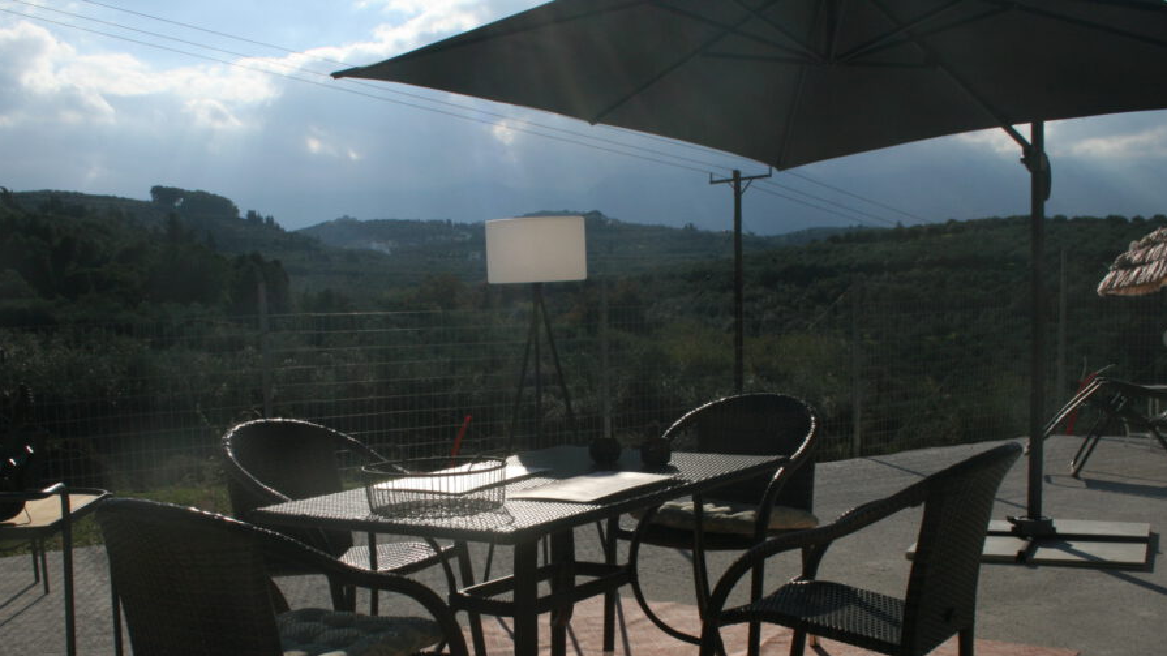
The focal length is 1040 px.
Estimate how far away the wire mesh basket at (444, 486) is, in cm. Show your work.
Edge pixels: (365, 492), (507, 482)
Physical size ≈ 32.1 cm
Size in pixels = √((507 - 365)² + (492 - 482)²) = 142 px
Depth = focal length · physical size / size in pixels = 1040 · 32.1 / 142 = 235.1 cm
